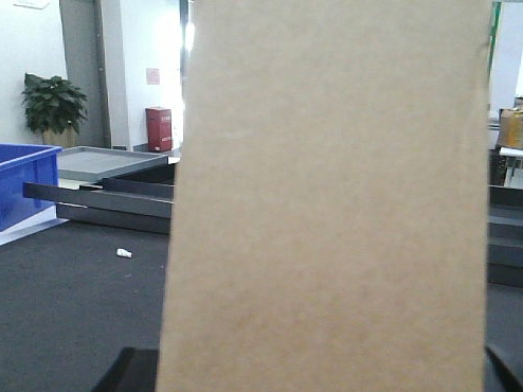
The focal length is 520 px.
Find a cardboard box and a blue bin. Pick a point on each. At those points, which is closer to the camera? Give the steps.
Cardboard box: at (327, 266), depth ≈ 8.5 cm
Blue bin: at (4, 185), depth ≈ 112.9 cm
Compare the depths: 8.5 < 112.9
Closer to the camera: cardboard box
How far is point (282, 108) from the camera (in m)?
0.09
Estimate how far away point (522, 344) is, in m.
0.77
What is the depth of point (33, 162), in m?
1.20
